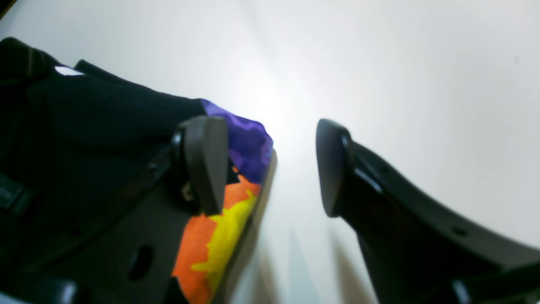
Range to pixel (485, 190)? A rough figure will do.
~16 centimeters
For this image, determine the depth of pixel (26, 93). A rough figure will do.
~22 centimeters
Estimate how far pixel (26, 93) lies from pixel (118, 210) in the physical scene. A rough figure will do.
~26 centimeters
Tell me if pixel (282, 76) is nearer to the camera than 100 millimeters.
no
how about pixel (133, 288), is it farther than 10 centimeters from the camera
no
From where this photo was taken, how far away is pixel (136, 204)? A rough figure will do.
~6 centimeters
